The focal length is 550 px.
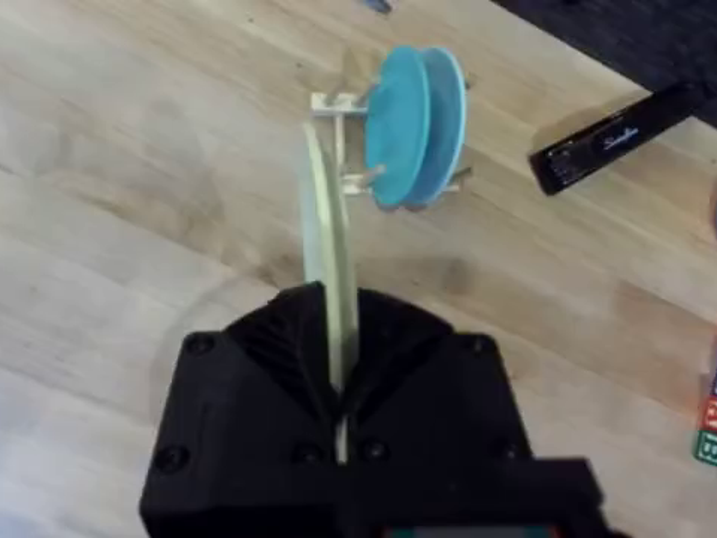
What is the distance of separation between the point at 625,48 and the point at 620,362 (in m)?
1.35

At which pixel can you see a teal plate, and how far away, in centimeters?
(410, 127), 37.9 centimeters

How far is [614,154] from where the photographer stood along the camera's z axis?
0.46 metres

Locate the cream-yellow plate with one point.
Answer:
(327,224)

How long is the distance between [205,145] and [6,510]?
31.2 centimetres

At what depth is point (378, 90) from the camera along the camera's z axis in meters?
0.43

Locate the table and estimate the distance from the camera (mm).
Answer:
(30, 269), 402 mm

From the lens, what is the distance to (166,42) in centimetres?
43.1

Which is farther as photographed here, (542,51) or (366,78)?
(542,51)

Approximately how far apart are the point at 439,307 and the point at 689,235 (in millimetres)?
266

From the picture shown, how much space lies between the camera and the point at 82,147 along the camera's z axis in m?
0.41

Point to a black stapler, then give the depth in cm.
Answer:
(611, 135), 45.2 cm

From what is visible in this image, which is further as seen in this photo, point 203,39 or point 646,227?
point 646,227

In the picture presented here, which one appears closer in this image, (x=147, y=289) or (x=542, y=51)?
(x=147, y=289)

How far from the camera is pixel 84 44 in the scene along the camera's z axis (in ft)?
1.37

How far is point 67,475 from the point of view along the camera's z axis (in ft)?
1.32

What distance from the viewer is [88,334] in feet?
1.35

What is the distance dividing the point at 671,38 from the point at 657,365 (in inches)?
56.79

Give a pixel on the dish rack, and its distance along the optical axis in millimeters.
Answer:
(335, 103), 446 millimeters

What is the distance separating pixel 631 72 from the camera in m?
1.56

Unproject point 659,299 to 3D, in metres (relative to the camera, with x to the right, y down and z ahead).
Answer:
(0.285, 0.029, 0.533)

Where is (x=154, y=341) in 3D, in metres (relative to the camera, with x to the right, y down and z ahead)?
(-0.160, 0.057, 0.422)
